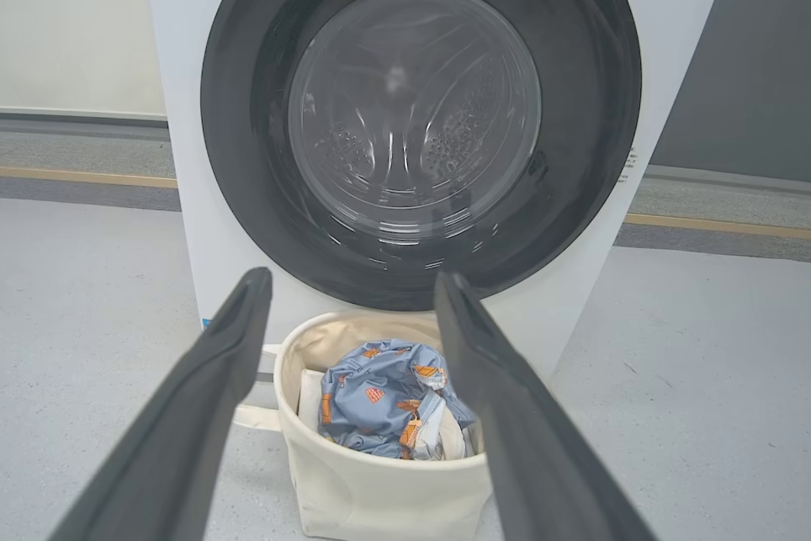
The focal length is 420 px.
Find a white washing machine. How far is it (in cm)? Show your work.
Position in the image: (419, 88)
Edges: (174, 160), (648, 160)
Size in pixels = 648 - 174 = 474 px
True size: about 59.7 cm
Depth = focal length * true size / size in pixels = 420 * 59.7 / 474 = 52.9 cm
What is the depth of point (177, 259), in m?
1.082
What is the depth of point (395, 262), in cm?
56.6
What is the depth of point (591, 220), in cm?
50.7
